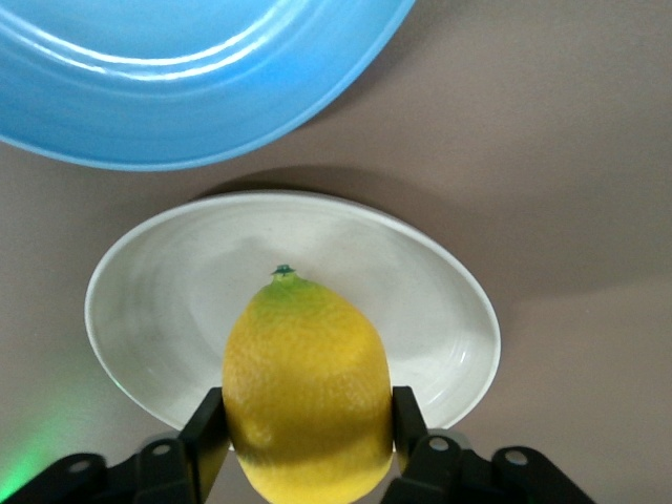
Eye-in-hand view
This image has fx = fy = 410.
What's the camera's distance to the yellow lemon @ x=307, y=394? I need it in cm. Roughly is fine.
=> Roughly 12 centimeters.
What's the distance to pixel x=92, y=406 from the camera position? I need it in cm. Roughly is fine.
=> Roughly 28 centimeters.
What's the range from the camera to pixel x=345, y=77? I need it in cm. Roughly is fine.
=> Roughly 11 centimeters.
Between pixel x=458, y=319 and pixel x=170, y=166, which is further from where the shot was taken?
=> Pixel x=458, y=319.
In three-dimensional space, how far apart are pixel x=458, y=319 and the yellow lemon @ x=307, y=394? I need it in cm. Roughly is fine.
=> Roughly 9 centimeters.
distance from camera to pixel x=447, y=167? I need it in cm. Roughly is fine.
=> Roughly 16 centimeters.
